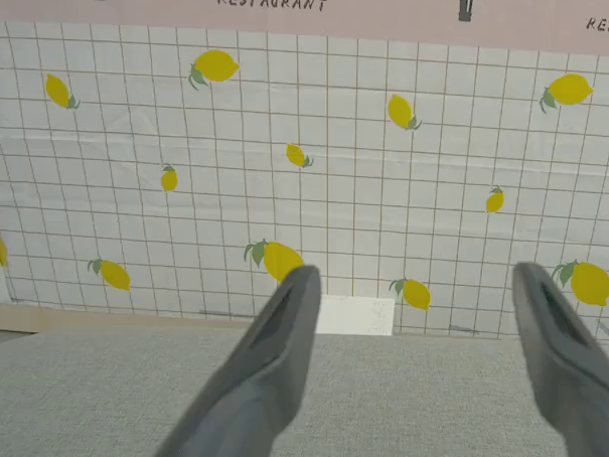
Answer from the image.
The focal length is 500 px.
point (494, 247) depth (from camera): 0.864 meters.
excess range of point (415, 414) relative to point (299, 326): 0.236 meters.
depth of point (136, 128): 0.922 meters.
